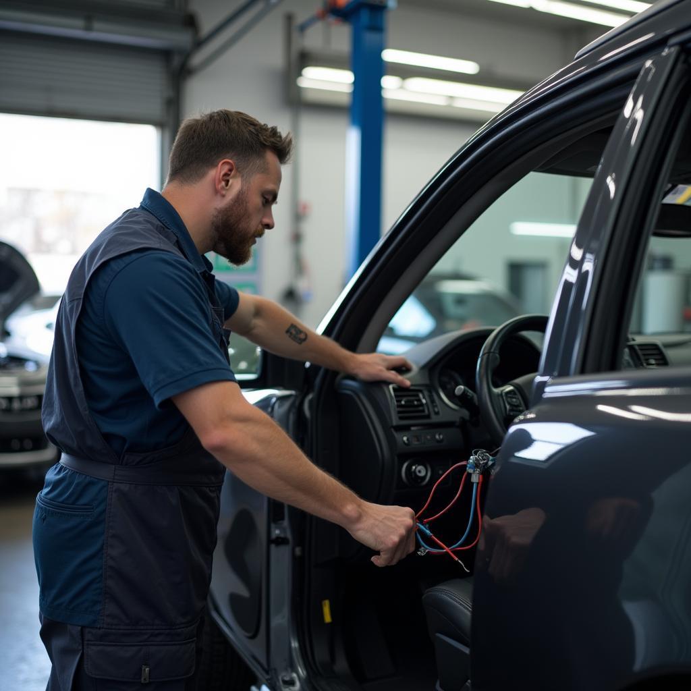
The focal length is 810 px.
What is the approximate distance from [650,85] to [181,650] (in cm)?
134

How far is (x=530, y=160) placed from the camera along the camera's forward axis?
1.61 m

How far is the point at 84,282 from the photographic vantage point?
1598 millimetres

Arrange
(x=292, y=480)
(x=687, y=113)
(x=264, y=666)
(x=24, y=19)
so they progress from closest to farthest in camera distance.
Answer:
(x=687, y=113), (x=292, y=480), (x=264, y=666), (x=24, y=19)

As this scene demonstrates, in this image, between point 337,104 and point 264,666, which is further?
point 337,104

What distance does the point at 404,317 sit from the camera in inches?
313

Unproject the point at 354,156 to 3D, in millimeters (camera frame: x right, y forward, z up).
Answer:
(79, 6965, 1633)

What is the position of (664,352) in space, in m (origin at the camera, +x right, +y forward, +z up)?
(0.95, 2.40, -0.02)

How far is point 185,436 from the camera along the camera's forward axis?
1625 millimetres

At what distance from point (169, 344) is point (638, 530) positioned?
85cm

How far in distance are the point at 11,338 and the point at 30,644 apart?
3.55 metres

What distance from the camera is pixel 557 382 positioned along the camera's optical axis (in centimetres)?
121

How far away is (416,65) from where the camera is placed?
422 inches

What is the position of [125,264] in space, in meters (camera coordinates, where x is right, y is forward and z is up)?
(-0.41, 1.51, 0.15)

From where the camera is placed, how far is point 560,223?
12.9 meters

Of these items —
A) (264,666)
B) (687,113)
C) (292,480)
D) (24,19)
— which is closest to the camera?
(687,113)

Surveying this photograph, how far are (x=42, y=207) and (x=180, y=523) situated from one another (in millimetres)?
10002

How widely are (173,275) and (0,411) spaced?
452 centimetres

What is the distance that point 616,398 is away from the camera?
108 centimetres

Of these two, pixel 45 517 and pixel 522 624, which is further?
pixel 45 517

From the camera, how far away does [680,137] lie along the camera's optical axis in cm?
118

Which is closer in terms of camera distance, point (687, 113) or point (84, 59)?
point (687, 113)

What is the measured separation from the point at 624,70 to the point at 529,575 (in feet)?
2.55
